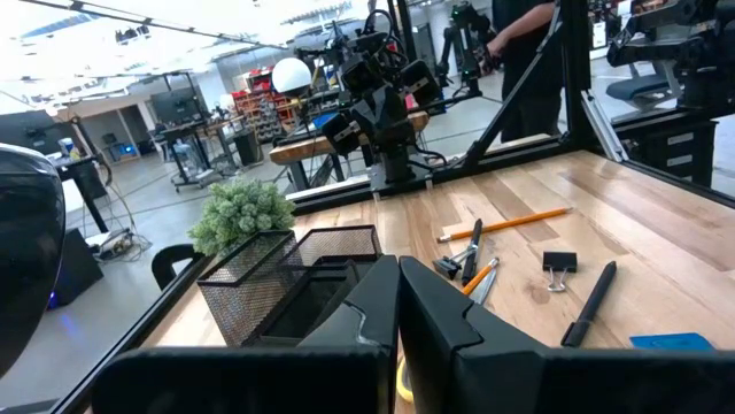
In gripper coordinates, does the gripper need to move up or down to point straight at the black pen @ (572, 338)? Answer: down
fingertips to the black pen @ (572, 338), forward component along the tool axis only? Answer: 5.9 inches
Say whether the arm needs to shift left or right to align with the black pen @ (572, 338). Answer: right
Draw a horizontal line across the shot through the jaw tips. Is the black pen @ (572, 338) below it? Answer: yes
